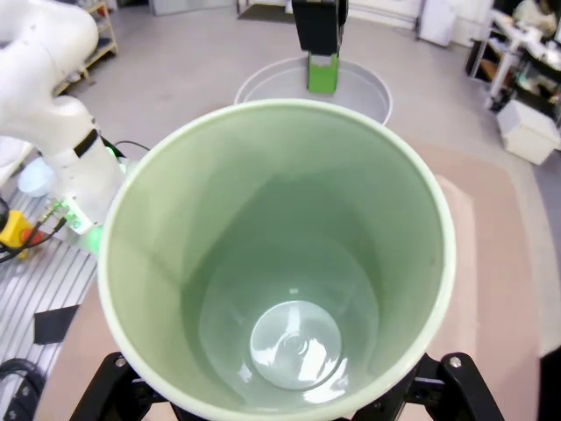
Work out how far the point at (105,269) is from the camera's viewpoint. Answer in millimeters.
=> Around 77 millimeters
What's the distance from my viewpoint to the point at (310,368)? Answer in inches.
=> Around 5.9 inches
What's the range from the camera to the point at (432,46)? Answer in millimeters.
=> Around 2782 millimeters
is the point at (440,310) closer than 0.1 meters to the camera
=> Yes
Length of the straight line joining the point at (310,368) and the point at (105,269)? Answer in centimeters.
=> Around 11.5 centimeters
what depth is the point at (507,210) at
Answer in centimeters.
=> Around 43.8 centimeters
